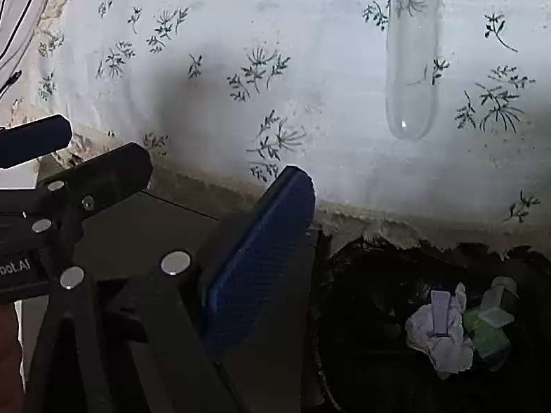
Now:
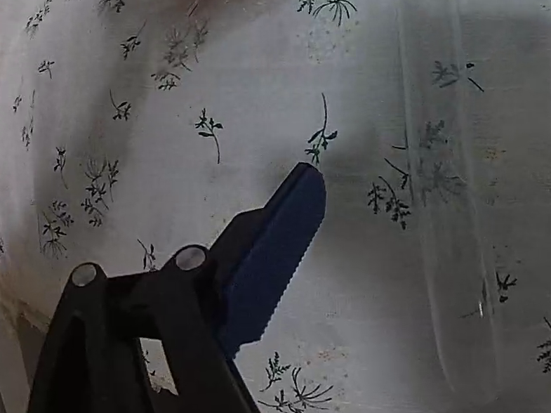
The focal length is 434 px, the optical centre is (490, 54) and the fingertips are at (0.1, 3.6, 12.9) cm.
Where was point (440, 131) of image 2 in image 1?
out of view
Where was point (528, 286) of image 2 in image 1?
[457, 70]
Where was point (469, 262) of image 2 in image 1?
[420, 51]
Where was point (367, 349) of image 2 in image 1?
[337, 108]
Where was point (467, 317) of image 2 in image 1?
[410, 85]
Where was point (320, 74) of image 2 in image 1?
out of view
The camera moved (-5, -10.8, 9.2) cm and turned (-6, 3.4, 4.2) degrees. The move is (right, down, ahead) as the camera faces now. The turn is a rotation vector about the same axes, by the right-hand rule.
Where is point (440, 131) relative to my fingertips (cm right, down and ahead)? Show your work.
In image 1: out of view, so can't triangulate
Estimated depth ~ 18.1 cm
Right of the camera = (x - centre x) * depth / focal length = (440 - 490) * 18.1 / 434 = -2.1 cm
Down from the camera = (y - centre y) * depth / focal length = (131 - 54) * 18.1 / 434 = 3.2 cm
From the fingertips = (right, down, depth) - fingertips = (-2.1, 3.2, 18.1) - (0.1, 3.6, 12.9) = (-2.2, -0.4, 5.2) cm
If I closed now, would that point be between the fingertips? no
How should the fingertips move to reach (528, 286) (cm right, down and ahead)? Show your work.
In image 1: (457, 70)
Lens distortion: too large to triangulate
Estimated depth ~ 15.5 cm
Right of the camera ~ 1.5 cm
Down from the camera ~ 9.3 cm
From the fingertips = (right, down, depth) - fingertips = (1.5, 9.3, 15.5) - (0.1, 3.6, 12.9) = (1.4, 5.7, 2.6) cm
If I closed now, would that point be between the fingertips? no
